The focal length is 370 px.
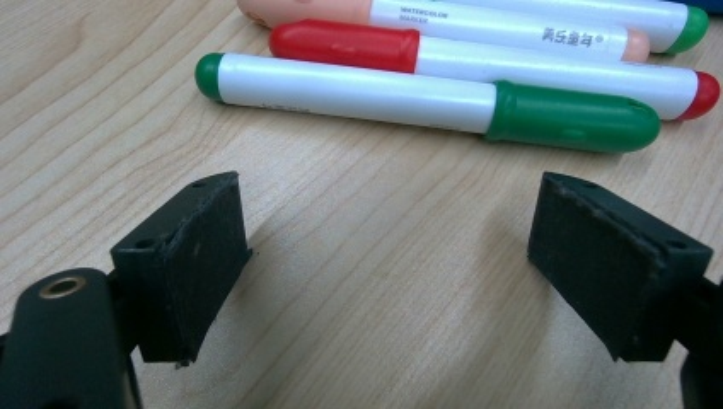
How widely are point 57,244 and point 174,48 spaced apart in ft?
0.247

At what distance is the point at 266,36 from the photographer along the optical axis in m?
0.134

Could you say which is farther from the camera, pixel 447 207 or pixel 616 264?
pixel 447 207

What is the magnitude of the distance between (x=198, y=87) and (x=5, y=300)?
0.076 meters

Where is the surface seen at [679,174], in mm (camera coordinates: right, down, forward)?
(96, -9, 111)

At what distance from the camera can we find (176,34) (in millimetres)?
134

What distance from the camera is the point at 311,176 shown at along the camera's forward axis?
0.361ft

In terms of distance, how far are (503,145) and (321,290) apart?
0.232 feet

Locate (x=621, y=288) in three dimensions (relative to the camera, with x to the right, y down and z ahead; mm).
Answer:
(43, 14, 61)

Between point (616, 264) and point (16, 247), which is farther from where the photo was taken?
point (16, 247)

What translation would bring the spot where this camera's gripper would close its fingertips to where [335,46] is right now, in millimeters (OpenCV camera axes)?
(-18, -51, 2)

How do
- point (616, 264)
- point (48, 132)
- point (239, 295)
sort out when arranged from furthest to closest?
1. point (48, 132)
2. point (239, 295)
3. point (616, 264)

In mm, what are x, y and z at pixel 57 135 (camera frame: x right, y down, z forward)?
(-96, -22, 116)

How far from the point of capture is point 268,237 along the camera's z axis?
0.102 metres

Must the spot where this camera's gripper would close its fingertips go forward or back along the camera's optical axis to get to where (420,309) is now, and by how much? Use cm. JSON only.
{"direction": "back", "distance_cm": 1.7}

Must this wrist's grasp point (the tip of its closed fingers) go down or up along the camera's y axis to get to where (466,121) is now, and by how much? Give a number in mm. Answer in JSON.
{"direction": "up", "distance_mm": 26}

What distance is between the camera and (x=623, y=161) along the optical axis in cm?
11.3

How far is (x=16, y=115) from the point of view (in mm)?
119

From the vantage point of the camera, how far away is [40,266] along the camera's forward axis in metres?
0.098

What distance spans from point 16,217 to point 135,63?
0.200 ft

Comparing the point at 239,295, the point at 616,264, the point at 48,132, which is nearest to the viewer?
the point at 616,264

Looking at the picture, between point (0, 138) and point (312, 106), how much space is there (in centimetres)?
9.9

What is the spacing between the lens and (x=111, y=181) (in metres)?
0.109

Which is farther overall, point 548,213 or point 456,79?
point 456,79

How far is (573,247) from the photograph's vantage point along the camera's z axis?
7.3 centimetres

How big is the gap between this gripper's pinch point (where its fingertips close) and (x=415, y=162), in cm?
1.6

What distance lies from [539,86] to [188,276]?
10.7 centimetres
